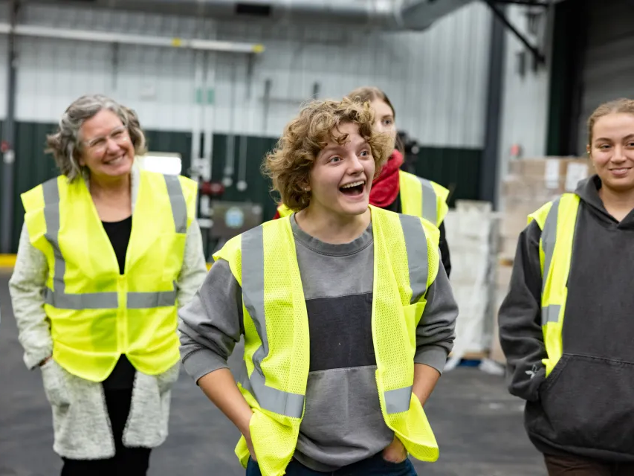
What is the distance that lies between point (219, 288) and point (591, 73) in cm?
954

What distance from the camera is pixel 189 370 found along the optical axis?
67.5 inches

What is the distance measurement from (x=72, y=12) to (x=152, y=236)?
963 centimetres

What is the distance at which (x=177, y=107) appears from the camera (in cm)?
1141

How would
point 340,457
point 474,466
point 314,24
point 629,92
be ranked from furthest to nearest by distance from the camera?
1. point 314,24
2. point 629,92
3. point 474,466
4. point 340,457

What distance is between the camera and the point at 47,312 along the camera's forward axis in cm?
263

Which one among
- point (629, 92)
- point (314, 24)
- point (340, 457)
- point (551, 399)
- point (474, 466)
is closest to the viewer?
point (340, 457)

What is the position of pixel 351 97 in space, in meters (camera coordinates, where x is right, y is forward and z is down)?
(0.10, 2.31, -0.41)

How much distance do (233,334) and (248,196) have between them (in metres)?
9.88

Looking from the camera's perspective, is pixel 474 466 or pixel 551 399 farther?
pixel 474 466

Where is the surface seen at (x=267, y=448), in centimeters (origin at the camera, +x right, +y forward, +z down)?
(-10, 161, 42)

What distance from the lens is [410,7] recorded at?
10.6 m

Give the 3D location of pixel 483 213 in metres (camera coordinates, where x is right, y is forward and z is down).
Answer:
(1.35, 6.48, -0.20)

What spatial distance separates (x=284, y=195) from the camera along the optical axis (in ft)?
5.80

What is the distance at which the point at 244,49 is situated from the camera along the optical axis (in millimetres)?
11385

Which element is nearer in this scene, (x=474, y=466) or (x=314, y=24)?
(x=474, y=466)

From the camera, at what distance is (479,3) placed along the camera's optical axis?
12396 millimetres

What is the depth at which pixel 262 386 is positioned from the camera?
166cm

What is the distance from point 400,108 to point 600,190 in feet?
32.9

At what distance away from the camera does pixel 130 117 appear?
2667 millimetres

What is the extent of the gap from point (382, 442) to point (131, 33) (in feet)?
34.8

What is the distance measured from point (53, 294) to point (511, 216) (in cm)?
432

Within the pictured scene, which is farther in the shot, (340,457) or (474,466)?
(474,466)
